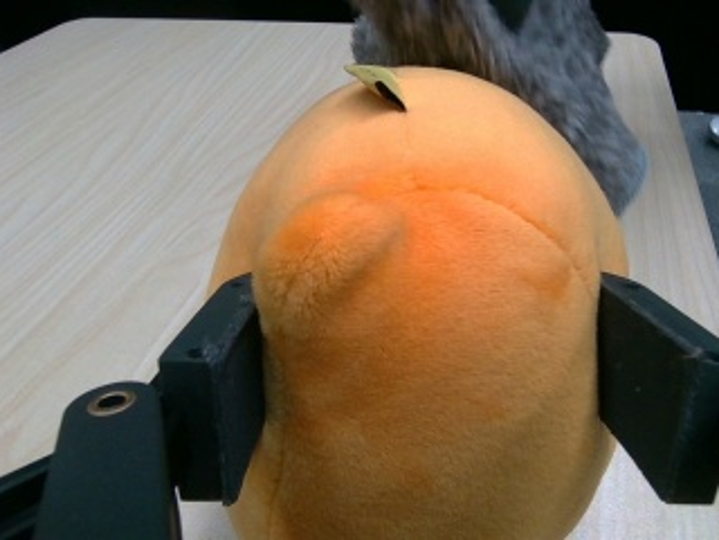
Along the camera's viewing axis, the spot at pixel <99, 262> is 252 millimeters out.
From where the picture was taken, the spot at pixel <663, 439> is about 69 millimeters away.
From the lens, the spot at pixel <66, 221> is about 279 millimeters away.
